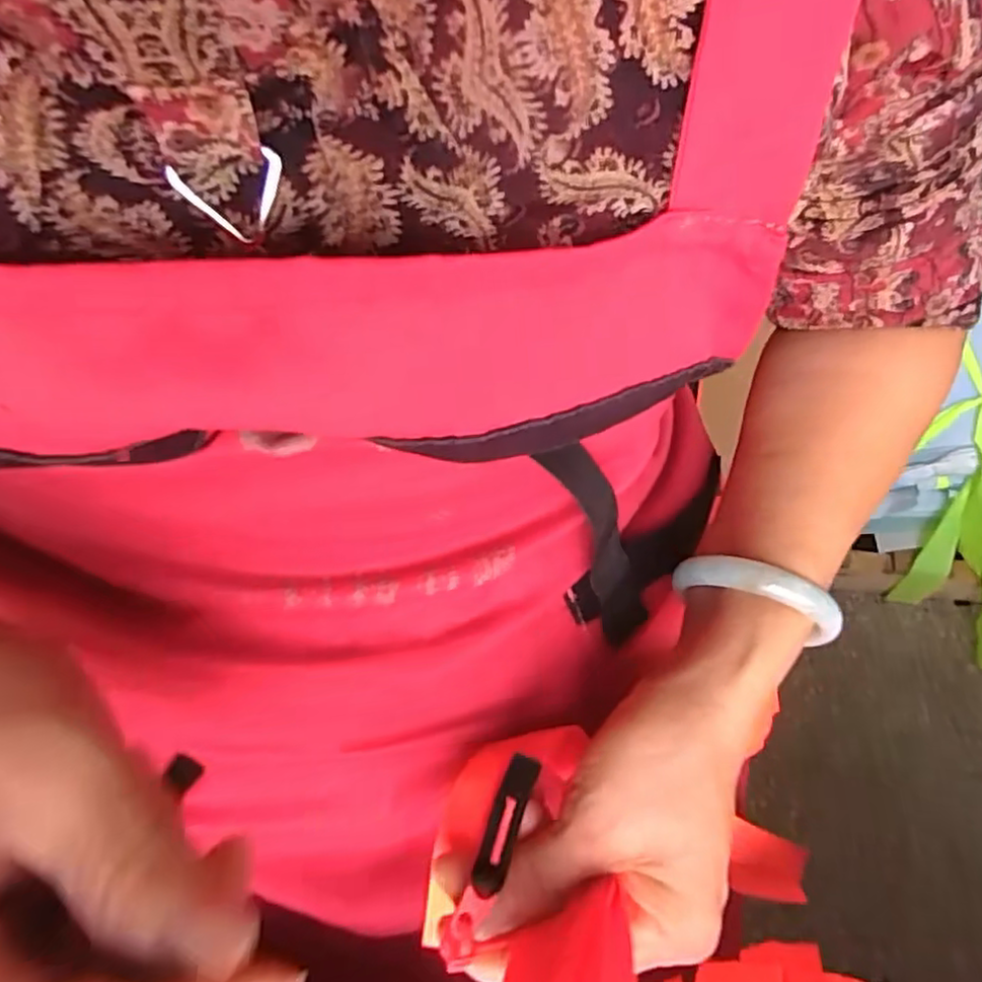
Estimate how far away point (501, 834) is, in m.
0.242
